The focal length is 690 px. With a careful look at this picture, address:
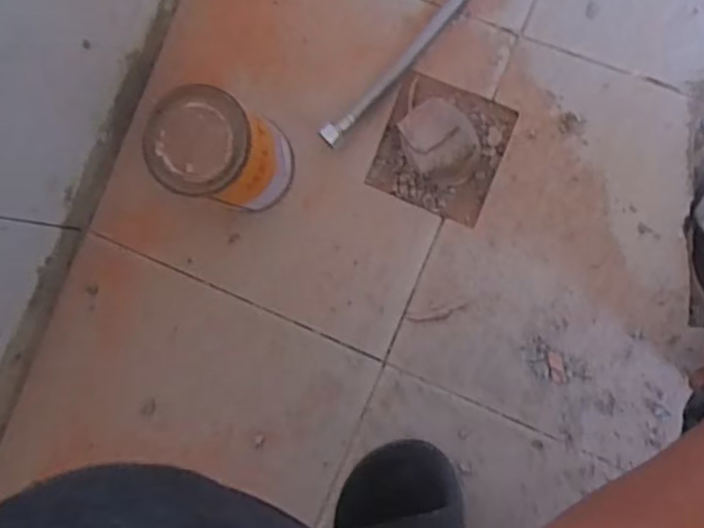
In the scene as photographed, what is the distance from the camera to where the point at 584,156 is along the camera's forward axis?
54.9 centimetres

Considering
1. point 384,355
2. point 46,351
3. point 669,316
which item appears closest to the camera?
point 669,316

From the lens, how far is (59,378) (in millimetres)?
662

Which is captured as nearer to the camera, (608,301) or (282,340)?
(608,301)

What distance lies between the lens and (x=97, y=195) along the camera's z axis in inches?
25.51

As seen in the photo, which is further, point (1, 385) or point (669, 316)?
point (1, 385)

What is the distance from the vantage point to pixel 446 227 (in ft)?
1.89

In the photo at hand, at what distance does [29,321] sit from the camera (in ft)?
2.10

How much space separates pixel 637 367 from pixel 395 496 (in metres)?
0.22

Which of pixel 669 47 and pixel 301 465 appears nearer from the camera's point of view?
pixel 669 47

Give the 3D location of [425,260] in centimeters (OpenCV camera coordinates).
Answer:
(6.3, -0.3, 57.8)

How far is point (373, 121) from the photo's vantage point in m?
0.59

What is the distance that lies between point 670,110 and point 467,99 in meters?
0.17

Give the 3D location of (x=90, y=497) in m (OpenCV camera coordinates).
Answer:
(-0.082, 0.074, 0.228)

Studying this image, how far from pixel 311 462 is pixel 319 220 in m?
0.21

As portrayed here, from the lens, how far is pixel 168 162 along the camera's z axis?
0.53 m

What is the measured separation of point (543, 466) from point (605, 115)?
293mm

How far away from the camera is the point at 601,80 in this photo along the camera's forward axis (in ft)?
1.80

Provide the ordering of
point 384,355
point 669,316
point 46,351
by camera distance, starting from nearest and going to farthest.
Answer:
point 669,316, point 384,355, point 46,351

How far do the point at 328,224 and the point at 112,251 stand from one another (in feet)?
0.66

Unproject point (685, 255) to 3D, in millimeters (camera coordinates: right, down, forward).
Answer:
(267, -7, 525)

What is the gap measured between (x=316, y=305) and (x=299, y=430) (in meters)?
0.11

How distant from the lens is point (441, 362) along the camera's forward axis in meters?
0.57
